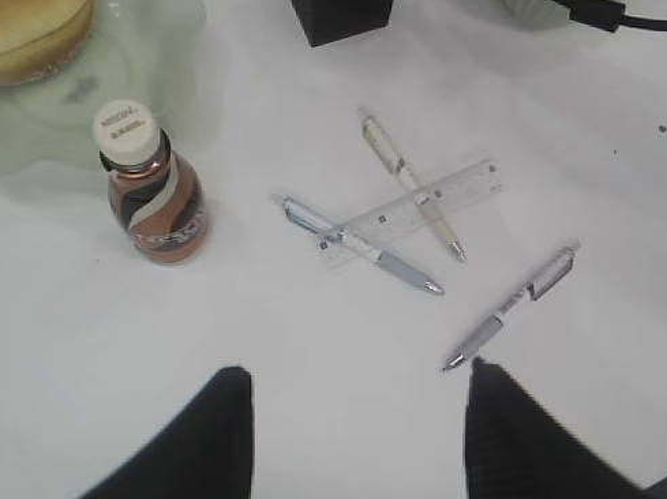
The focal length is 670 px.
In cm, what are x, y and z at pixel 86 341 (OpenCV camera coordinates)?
(-17.2, 6.4, 47.6)

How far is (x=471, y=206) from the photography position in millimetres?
527

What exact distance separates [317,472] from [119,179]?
235 mm

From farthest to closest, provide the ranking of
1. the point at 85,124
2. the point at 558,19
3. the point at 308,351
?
the point at 558,19 > the point at 85,124 > the point at 308,351

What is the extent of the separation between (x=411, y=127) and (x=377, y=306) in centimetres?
15.3

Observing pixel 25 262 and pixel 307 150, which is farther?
pixel 307 150

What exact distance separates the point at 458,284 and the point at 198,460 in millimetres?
436

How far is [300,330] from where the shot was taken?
489mm

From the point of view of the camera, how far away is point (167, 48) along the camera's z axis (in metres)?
0.530

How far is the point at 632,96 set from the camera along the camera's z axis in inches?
22.42

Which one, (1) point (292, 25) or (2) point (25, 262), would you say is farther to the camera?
(1) point (292, 25)

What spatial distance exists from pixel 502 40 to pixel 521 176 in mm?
128

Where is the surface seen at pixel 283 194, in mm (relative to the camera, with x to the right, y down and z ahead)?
(-39, -43, 520)

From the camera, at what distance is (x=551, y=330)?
502mm

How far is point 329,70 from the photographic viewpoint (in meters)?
0.556

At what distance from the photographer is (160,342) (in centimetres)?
48.0

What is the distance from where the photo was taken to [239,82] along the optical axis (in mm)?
547

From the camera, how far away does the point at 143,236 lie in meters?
0.432

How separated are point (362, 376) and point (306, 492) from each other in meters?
0.086

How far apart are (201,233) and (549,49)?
341 millimetres

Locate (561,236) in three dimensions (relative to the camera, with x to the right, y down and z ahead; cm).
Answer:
(18.0, -1.0, 52.6)

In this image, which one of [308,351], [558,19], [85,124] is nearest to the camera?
[308,351]

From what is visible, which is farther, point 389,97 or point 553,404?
point 389,97
